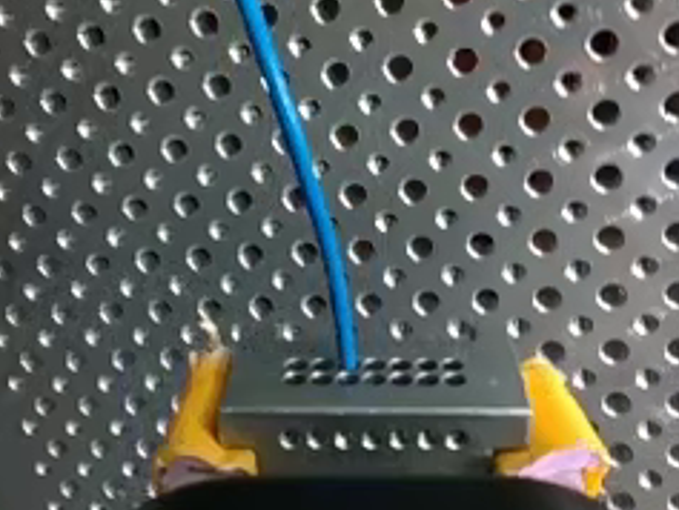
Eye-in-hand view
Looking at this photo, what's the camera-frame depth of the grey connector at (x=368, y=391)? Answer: The depth is 112 mm.
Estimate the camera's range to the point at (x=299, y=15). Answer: 267 mm or so.
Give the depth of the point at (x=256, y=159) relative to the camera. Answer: Roughly 288 mm.
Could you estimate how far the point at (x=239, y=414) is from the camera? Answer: Approximately 111 mm.
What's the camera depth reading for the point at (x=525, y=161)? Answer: About 266 mm from the camera.
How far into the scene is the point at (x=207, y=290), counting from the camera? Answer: 313 mm.
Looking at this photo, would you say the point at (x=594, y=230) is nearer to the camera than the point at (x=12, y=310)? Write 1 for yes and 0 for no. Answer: 1
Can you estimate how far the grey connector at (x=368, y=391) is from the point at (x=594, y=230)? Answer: approx 176 mm
